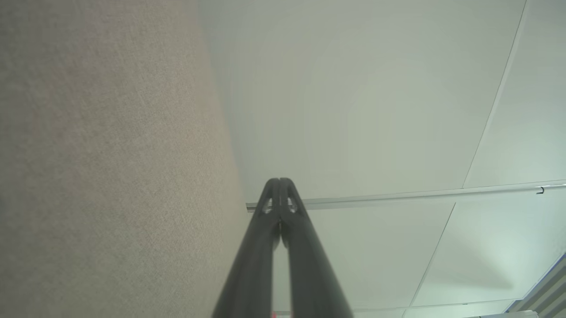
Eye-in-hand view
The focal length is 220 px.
> For pixel 83,52 and pixel 156,301, whose distance to the camera is larger? Return JSON.
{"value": "pixel 156,301"}
> Estimate how far from the lens pixel 218,133 is. Report lengths in millimetres. Return JSON.
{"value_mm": 392}
> Find the distance between pixel 112,242 and the camera. Report lengths in millimetres. Return JSON.
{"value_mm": 166}
> Does pixel 105,46 lie beyond 370 millimeters of the camera? Return JSON.
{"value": false}
> Identify the one closer to the camera: pixel 54,212 or pixel 151,58. Return JSON.
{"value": "pixel 54,212"}
> Q: distance between pixel 218,133 and pixel 54,212 (millimetres)? Return JSON.
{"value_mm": 275}
